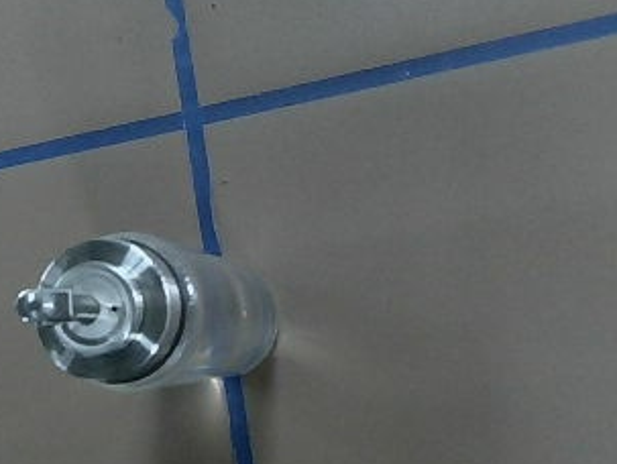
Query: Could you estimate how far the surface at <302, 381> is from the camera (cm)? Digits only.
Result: 47.6
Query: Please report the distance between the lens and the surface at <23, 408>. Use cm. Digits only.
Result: 49.5
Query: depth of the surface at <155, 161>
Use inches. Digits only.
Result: 19.6
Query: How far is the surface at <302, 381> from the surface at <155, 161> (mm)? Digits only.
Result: 139
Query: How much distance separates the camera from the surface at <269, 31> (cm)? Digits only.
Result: 49.6
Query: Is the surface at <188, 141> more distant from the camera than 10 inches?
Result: Yes
